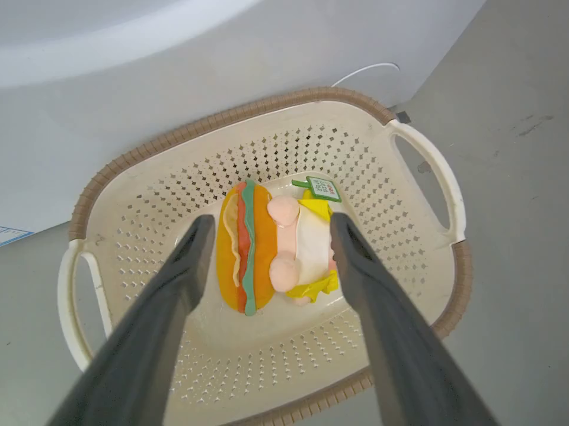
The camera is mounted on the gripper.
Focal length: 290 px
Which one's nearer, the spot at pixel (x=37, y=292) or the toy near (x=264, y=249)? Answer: toy near (x=264, y=249)
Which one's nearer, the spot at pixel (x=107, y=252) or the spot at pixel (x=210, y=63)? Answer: spot at pixel (x=210, y=63)
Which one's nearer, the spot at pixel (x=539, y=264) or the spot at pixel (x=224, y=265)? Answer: spot at pixel (x=224, y=265)
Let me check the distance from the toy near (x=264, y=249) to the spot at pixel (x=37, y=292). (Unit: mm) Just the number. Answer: 312
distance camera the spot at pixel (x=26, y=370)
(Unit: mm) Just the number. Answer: 342
